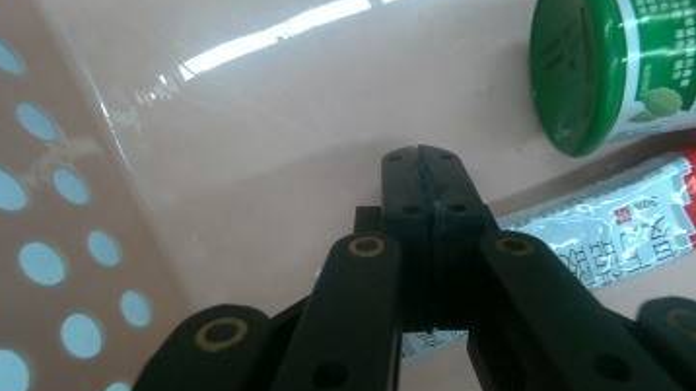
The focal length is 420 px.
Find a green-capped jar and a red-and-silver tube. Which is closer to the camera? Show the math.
Green-capped jar: at (663, 55), depth ≈ 7.5 cm
Red-and-silver tube: at (654, 211), depth ≈ 10.0 cm
Comparison: 7.5 < 10.0
Closer to the camera: green-capped jar
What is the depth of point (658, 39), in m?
0.074
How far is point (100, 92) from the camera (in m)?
0.114
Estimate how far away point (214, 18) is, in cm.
11.1
